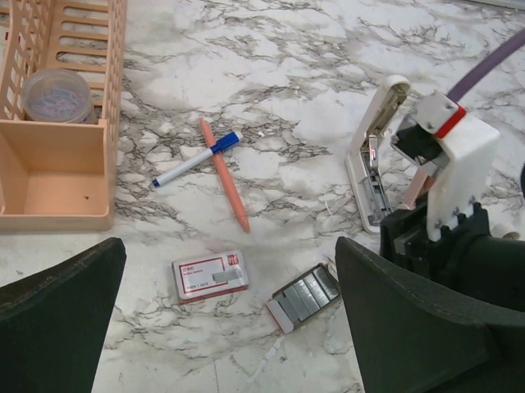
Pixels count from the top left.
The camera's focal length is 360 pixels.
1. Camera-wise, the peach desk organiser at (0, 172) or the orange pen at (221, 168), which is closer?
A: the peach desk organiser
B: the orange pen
A
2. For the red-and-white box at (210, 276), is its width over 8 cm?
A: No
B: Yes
A
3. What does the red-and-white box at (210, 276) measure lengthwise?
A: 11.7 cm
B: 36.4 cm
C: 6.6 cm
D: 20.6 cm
C
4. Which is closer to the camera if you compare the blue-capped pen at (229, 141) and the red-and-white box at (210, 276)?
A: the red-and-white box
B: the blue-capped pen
A
